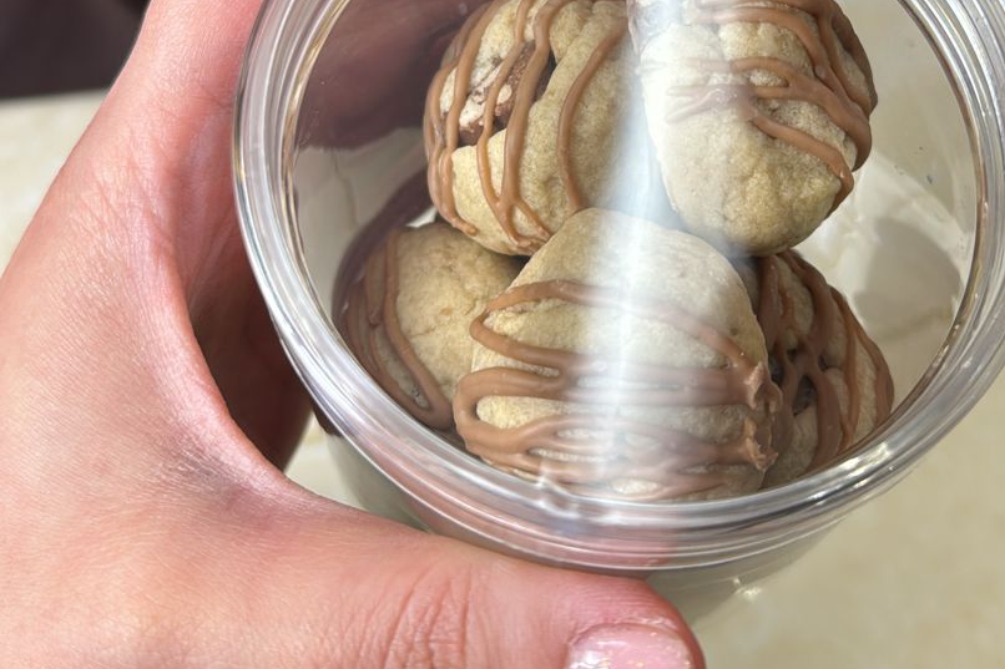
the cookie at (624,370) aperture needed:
35 mm.
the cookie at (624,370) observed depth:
255 mm.
